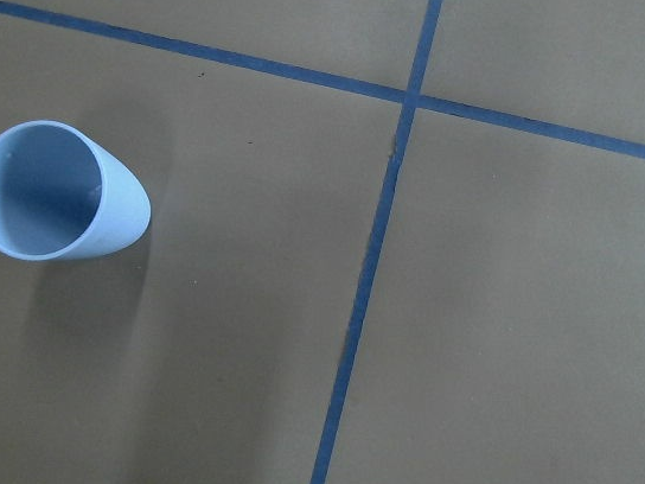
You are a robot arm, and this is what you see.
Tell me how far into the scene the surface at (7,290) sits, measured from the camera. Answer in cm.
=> 41.1 centimetres.
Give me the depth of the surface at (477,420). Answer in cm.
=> 38.8 centimetres.
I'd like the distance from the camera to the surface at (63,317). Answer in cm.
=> 40.8 centimetres.
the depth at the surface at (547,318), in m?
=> 0.391 metres.
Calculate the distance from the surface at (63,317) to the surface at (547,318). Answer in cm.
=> 35.2 centimetres.
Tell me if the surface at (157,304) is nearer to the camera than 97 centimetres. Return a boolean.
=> True
